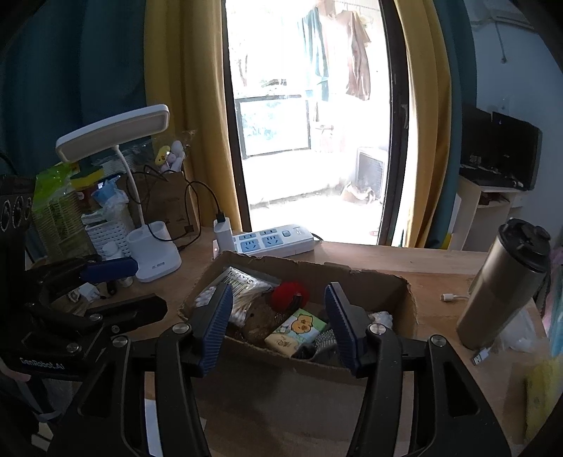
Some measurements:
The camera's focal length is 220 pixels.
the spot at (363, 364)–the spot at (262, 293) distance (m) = 0.218
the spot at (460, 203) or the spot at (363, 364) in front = spot at (363, 364)
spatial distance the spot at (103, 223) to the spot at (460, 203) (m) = 1.367
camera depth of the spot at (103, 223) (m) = 0.338
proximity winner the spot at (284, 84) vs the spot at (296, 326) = spot at (296, 326)
